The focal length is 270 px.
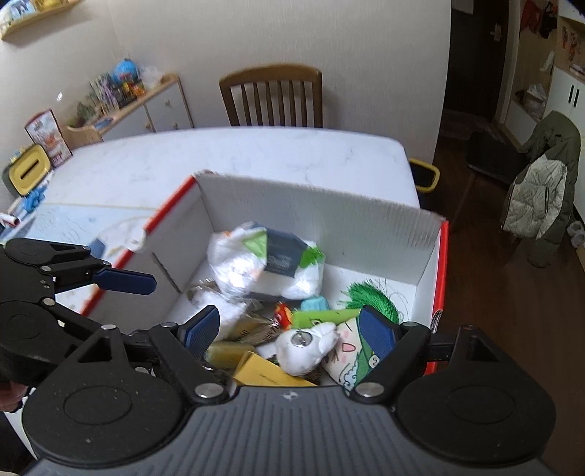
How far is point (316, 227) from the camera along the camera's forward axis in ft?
0.961

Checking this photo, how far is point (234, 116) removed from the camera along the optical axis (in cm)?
114.2

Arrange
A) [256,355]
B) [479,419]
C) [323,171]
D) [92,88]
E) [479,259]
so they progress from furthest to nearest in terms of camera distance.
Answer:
[479,259]
[92,88]
[323,171]
[256,355]
[479,419]

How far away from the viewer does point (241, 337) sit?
10.15 inches

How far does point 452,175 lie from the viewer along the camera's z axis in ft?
5.340

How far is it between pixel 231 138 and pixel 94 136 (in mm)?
644

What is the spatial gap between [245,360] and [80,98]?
133.3 centimetres

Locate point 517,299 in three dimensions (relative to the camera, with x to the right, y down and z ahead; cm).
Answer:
(110.3, 26.6, 96.5)

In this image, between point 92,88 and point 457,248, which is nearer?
point 92,88

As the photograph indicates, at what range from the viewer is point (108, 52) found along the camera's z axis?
933mm

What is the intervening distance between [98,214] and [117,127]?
615 mm

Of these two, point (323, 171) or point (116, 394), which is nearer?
point (116, 394)

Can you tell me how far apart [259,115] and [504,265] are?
1.436 meters

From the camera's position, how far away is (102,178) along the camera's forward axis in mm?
578

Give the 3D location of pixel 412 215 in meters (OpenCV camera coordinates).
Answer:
(0.110, -0.026, 0.229)

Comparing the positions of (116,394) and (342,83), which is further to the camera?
(342,83)

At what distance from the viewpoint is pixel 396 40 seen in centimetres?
83.1

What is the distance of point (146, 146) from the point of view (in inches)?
25.48

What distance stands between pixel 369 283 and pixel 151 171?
1.681 feet

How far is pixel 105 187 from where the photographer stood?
0.541 m

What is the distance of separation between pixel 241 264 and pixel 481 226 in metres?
1.539

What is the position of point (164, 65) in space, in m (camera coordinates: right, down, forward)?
(-0.651, -0.932, 1.091)

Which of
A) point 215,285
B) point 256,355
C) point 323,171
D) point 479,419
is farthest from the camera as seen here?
point 323,171
